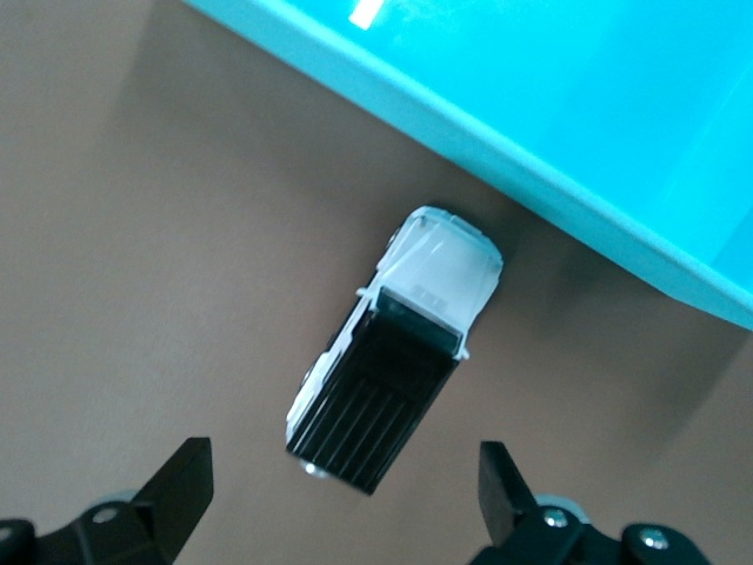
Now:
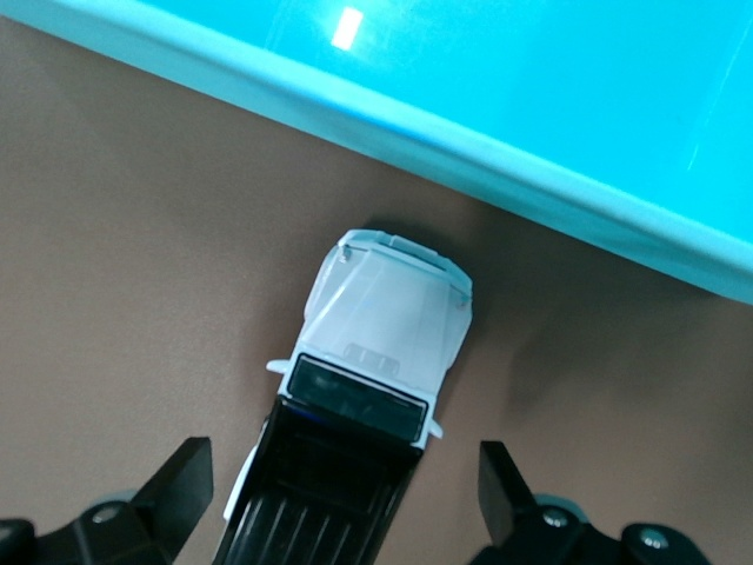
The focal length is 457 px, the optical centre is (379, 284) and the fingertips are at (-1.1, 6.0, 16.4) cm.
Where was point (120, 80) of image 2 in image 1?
[261, 63]
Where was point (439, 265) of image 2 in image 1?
[483, 241]
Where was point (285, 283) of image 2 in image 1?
[360, 238]
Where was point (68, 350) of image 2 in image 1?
[183, 263]
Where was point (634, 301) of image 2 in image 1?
[610, 292]
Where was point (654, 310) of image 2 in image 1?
[622, 300]
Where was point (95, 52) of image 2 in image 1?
[246, 39]
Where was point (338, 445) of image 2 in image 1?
[404, 349]
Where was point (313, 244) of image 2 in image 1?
[386, 212]
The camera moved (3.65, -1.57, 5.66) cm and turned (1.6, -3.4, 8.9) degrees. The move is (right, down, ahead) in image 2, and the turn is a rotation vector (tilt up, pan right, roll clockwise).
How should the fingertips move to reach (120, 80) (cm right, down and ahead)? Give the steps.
Same point in image 1: (261, 63)
Lens distortion: small
Corrected for the turn = (261, 63) rotated by (-1.6, 3.4, -8.9) degrees = (260, 100)
Shift in x = 260 − 120 = 140 px
Pixels from centre = 260 − 379 = -119 px
Depth = (focal length × move right − pixels from centre × move ahead) ÷ shift = (457 × 3.65 − (-119) × 5.66) ÷ 140 = (1668.05 − (-673.54)) ÷ 140 = 2341.59 ÷ 140 = 16.7 cm
Right of the camera = (x − centre x) × depth ÷ focal length = (120 − 379) × 16.7 ÷ 457 = -9.5 cm
Down from the camera = (y − centre y) × depth ÷ focal length = (80 − 284) × 16.7 ÷ 457 = -7.5 cm
From the fingertips = (right, down, depth) − fingertips = (-9.5, -7.5, 16.7) − (-1.1, 6.0, 16.4) = (-8.4, -13.5, 0.3) cm
Is that point where the fingertips would close? no
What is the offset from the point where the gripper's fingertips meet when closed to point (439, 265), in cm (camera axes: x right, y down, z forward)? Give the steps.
Same point in image 1: (483, 241)
Lens distortion: small
Corrected for the turn = (483, 241) rotated by (-1.6, 3.4, -8.9) degrees = (504, 235)
Shift in x = 504 − 439 = 65 px
Pixels from centre = 504 − 379 = 125 px
Depth = (focal length × move right − pixels from centre × move ahead) ÷ shift = (457 × 3.65 − 125 × 5.66) ÷ 65 = (1668.05 − 707.5) ÷ 65 = 960.55 ÷ 65 = 14.8 cm
Right of the camera = (x − centre x) × depth ÷ focal length = (439 − 379) × 14.8 ÷ 457 = 1.9 cm
Down from the camera = (y − centre y) × depth ÷ focal length = (265 − 284) × 14.8 ÷ 457 = -0.6 cm
From the fingertips = (right, down, depth) − fingertips = (1.9, -0.6, 14.8) − (-1.1, 6.0, 16.4) = (3.0, -6.6, -1.6) cm
Is that point where the fingertips would close? no
